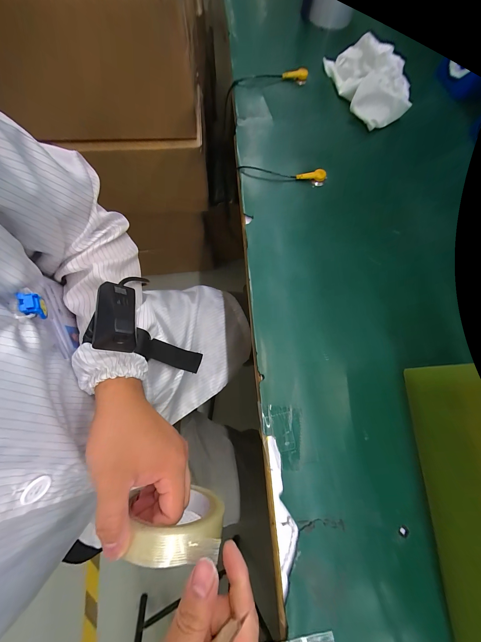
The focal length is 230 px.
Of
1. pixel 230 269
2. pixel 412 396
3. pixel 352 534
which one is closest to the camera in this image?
pixel 352 534

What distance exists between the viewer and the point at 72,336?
0.25 m

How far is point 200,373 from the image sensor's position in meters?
0.43

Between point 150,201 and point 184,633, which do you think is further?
point 150,201

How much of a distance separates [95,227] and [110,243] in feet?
0.07

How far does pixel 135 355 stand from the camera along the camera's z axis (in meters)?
0.23

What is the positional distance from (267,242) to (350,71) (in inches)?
12.38

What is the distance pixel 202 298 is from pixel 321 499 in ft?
1.15

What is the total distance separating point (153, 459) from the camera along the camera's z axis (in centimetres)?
19.0

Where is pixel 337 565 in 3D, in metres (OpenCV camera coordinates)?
(0.090, 0.227, 0.217)

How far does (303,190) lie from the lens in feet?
1.07

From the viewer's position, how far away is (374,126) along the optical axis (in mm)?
344

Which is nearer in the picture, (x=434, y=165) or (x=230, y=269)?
(x=434, y=165)

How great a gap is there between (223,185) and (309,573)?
0.93m

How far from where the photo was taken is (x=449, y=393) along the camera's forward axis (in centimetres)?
21.4

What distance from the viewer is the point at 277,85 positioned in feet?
1.24

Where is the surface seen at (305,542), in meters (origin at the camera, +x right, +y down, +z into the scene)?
(0.061, 0.209, 0.221)

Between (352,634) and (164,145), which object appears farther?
(164,145)

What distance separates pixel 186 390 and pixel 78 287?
0.24m

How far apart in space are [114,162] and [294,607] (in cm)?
80.2

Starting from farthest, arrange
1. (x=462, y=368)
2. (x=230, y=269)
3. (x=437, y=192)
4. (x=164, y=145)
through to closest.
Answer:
(x=230, y=269)
(x=164, y=145)
(x=437, y=192)
(x=462, y=368)

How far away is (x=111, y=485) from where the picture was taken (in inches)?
7.00

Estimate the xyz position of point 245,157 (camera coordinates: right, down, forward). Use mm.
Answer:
(7, -231, 330)
